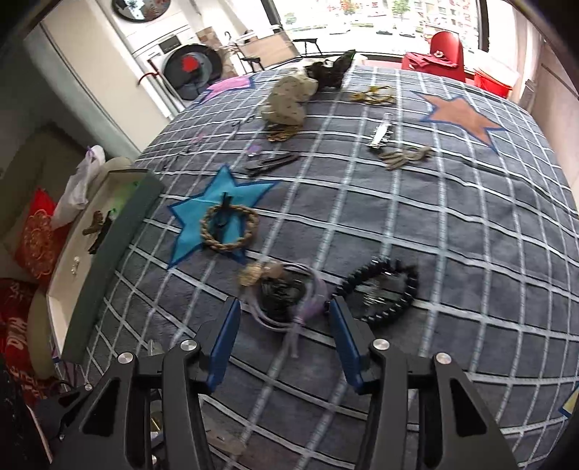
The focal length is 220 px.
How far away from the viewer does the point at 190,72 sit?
117.2 centimetres

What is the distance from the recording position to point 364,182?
0.175 meters

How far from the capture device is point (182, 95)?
4.183 ft

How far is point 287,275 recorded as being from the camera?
0.154m

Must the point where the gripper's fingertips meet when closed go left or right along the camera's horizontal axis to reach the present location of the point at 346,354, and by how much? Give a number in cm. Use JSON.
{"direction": "right", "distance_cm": 2.4}

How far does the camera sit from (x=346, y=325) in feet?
0.290

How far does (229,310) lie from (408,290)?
0.105m

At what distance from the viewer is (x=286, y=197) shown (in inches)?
7.49

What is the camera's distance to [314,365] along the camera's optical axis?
123 mm

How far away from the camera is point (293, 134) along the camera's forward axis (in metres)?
0.233

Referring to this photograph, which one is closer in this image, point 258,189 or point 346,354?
point 346,354

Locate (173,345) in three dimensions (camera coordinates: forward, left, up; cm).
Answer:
(15.6, 9.0, -8.1)

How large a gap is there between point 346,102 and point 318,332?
27.5 cm

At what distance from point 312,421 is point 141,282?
0.670 ft

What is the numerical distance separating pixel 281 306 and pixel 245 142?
210 mm

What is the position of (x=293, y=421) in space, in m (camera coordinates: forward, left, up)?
(0.108, -0.006, -0.110)

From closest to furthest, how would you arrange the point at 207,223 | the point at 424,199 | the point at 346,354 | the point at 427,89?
the point at 346,354 < the point at 424,199 < the point at 207,223 < the point at 427,89

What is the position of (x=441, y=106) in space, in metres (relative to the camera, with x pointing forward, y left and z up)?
(0.199, -0.216, 0.193)

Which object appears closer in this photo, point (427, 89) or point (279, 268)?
point (279, 268)

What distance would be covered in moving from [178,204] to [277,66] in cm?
152.6

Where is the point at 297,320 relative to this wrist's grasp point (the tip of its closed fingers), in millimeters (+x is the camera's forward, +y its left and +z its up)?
(7, -8, -10)

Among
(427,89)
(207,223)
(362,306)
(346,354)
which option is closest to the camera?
(346,354)

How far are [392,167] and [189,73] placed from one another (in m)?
1.778

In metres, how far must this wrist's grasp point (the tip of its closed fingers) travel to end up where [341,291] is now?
0.037

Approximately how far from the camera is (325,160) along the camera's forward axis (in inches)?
7.84

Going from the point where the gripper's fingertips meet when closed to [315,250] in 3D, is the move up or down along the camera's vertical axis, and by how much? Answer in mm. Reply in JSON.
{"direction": "up", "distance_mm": 34}

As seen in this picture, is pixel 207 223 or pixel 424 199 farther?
pixel 207 223
